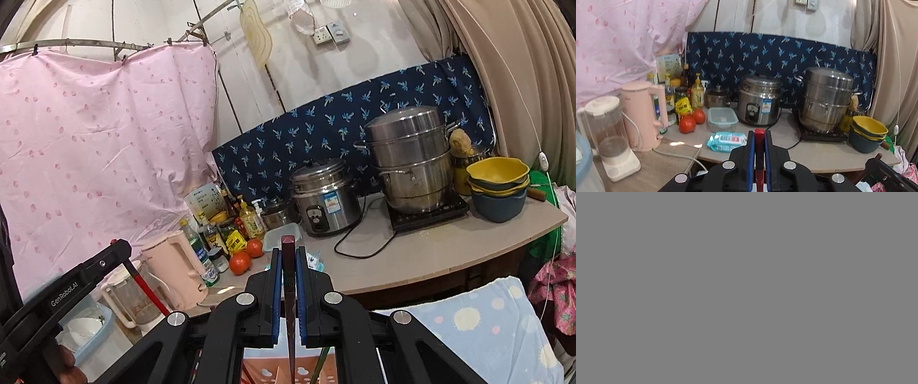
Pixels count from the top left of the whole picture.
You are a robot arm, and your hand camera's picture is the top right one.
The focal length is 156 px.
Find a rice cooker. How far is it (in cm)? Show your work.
Location: (760, 102)
Edge pixels: (754, 126), (762, 77)
Apparent span = √((762 − 754)² + (126 − 77)²) = 50 px
Actual span ≈ 26.7 cm
Depth = focal length × actual span ÷ apparent span = 156 × 26.7 ÷ 50 = 83.3 cm
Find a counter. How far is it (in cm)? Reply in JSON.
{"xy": [810, 152], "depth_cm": 66.1}
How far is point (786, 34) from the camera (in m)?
1.080
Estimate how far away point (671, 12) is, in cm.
70.9
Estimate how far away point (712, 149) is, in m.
0.590
